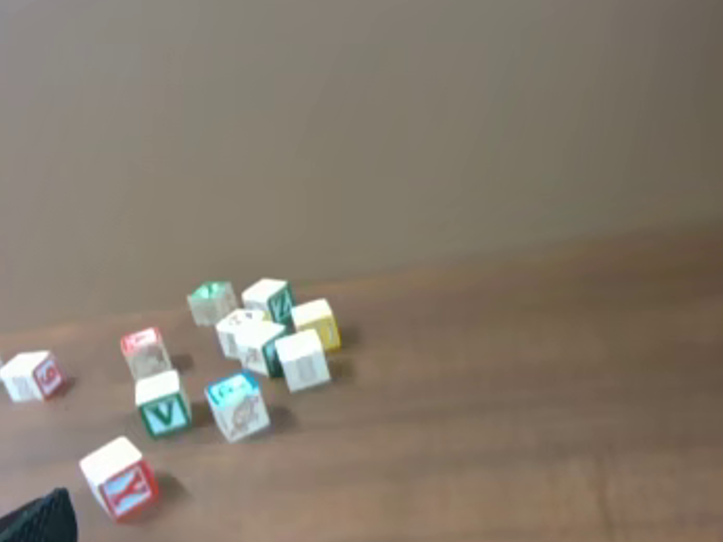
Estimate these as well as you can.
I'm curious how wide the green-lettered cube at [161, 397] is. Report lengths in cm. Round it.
Around 3 cm
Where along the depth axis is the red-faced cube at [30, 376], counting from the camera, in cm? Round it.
Around 53 cm
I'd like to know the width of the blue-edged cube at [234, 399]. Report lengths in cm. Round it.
Around 3 cm
